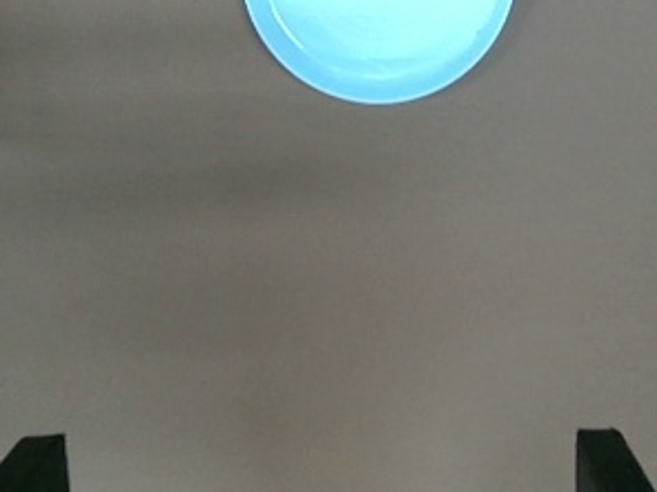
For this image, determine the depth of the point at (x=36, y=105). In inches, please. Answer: 25.0 inches
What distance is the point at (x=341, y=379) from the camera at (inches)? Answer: 27.4 inches
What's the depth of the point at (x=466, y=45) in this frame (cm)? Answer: 58.5 centimetres
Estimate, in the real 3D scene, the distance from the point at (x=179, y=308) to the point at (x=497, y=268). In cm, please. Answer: 24.6 centimetres
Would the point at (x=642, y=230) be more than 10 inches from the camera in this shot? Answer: yes
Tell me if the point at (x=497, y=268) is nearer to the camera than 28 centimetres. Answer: no
